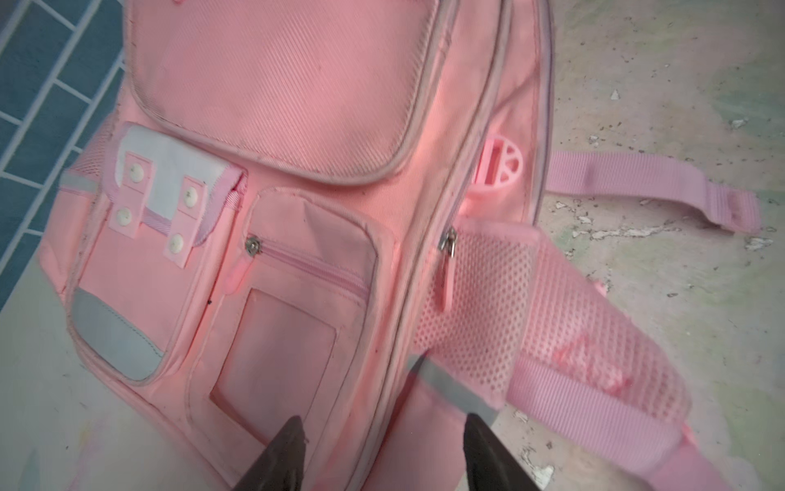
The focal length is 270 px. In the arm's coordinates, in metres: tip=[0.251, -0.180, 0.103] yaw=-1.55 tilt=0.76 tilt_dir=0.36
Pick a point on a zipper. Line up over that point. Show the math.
Zipper: pixel (309, 264)
Where the gripper would land: (411, 395)
Gap right in the picture ≈ -0.053 m
Gap up in the picture ≈ 0.067 m
Picture right, in the arm's axes = (cos(yaw), sin(yaw)) = (cos(-1.55), sin(-1.55)) = (0.021, -1.000)
Picture up, in the arm's axes = (-sin(yaw), cos(yaw)) = (1.000, 0.021)
Move = gap right · picture right + gap up · picture up = -0.053 · (0.021, -1.000) + 0.067 · (1.000, 0.021) = (0.066, 0.054) m
Target = tip + move = (0.251, -0.180) + (0.066, 0.054) = (0.317, -0.126) m
Distance to move = √(0.066² + 0.054²) = 0.085 m
Lined up before moving (within 0.02 m)? 0.085 ≥ 0.02, so no
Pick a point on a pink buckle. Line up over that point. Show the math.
Pink buckle: pixel (192, 203)
Where the gripper would land: (411, 395)
Gap right in the picture ≈ -0.142 m
Gap up in the picture ≈ 0.114 m
Picture right, in the arm's axes = (cos(yaw), sin(yaw)) = (cos(-1.55), sin(-1.55)) = (0.021, -1.000)
Picture up, in the arm's axes = (-sin(yaw), cos(yaw)) = (1.000, 0.021)
Move = gap right · picture right + gap up · picture up = -0.142 · (0.021, -1.000) + 0.114 · (1.000, 0.021) = (0.111, 0.144) m
Target = tip + move = (0.251, -0.180) + (0.111, 0.144) = (0.362, -0.036) m
Distance to move = √(0.111² + 0.144²) = 0.182 m
Lined up before moving (within 0.02 m)? 0.182 ≥ 0.02, so no
